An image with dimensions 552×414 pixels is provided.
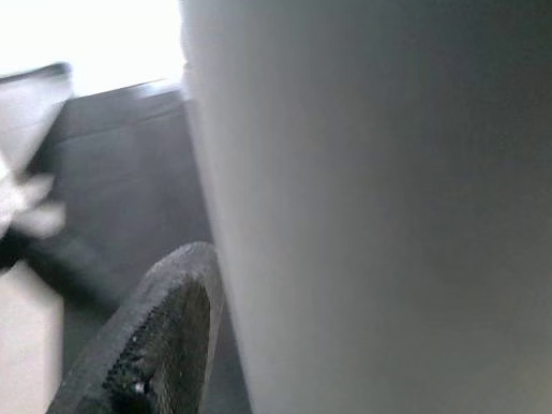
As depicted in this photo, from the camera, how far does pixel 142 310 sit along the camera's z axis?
0.068 m

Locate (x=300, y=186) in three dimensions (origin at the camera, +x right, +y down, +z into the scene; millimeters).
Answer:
(2, -2, 44)

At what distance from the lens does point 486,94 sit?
3.8 centimetres

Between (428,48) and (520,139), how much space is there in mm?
13

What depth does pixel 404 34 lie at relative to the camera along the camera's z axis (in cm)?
3.5

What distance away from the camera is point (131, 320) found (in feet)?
0.218

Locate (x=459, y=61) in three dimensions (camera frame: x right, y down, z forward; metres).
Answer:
(0.016, -0.012, 0.036)

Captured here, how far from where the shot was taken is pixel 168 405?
6.7cm

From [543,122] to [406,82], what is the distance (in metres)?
0.014

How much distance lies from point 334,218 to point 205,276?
39mm

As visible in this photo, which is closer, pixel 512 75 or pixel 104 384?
pixel 512 75

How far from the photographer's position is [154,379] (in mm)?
63

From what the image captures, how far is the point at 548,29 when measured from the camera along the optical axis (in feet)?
0.115

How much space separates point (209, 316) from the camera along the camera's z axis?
7.9 centimetres

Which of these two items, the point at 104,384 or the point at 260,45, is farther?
the point at 104,384

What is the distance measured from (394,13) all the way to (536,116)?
0.65 inches

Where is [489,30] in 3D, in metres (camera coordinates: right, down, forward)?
(0.018, -0.015, 0.035)

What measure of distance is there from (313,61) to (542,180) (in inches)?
1.00

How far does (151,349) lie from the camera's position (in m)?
0.064
